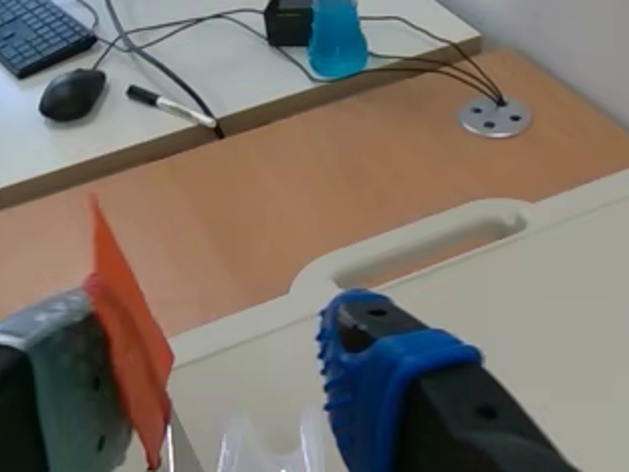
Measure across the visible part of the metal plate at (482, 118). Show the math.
True span: about 7.5 cm
Opposite edges: (458, 115), (531, 121)
Span in pixels = sqrt((531 - 458)^2 + (121 - 115)^2) = 73 px
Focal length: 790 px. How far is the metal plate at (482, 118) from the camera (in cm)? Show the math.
Depth = focal length * true span / span in pixels = 790 * 7.5 / 73 = 81.2 cm
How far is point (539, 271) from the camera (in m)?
0.36
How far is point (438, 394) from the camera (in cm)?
8.3
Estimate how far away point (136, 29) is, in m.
1.02
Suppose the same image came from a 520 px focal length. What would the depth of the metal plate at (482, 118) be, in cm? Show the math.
Depth = focal length * true span / span in pixels = 520 * 7.5 / 73 = 53.4 cm
